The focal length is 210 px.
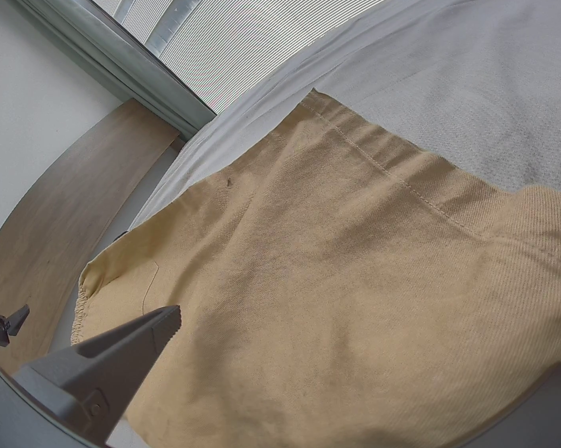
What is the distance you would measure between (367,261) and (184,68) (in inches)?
53.30

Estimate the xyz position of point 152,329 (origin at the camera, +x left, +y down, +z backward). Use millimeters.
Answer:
(49, 42, -68)

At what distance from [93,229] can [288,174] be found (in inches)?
38.00

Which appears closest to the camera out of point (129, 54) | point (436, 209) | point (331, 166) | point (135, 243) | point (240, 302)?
point (436, 209)

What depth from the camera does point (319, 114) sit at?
17.3 centimetres

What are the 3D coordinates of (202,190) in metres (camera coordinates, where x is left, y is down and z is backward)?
(0.087, -0.036, -0.218)

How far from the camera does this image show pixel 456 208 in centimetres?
6.5

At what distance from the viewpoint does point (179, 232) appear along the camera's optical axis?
22.3 centimetres

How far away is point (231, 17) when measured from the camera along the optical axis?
0.689 meters

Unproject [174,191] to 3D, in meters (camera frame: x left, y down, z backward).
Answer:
(0.263, -0.077, -0.471)

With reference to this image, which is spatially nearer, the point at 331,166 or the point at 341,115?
the point at 331,166

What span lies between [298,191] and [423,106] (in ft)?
0.339

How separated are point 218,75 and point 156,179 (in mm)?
681

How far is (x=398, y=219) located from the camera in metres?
0.082

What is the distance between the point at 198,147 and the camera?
67.4 centimetres

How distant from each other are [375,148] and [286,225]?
0.072m

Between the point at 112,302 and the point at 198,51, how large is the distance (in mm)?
1228

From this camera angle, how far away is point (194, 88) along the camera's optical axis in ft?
3.300

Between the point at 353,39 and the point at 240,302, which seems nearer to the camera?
the point at 240,302

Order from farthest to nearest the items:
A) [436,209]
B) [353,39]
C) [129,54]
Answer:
[129,54], [353,39], [436,209]

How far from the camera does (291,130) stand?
0.192 meters

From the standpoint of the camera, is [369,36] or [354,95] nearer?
[354,95]

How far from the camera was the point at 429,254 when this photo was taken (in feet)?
0.222
